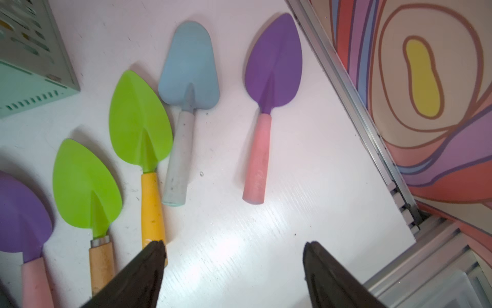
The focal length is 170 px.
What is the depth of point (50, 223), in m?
0.212
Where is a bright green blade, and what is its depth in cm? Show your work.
Pixel: (141, 133)
Edges: (109, 126), (167, 116)
Size in pixels = √((167 − 109)² + (126 − 116)²) = 59 px
Real size ≈ 7.1 cm
Depth = focal length × real size / size in pixels = 170 × 7.1 / 59 = 20.5 cm
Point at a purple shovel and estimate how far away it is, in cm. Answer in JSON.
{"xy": [274, 68], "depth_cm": 23.1}
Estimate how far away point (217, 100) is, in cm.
22.8
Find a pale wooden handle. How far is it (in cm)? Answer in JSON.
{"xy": [101, 259], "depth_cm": 20.3}
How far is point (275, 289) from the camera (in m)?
0.242
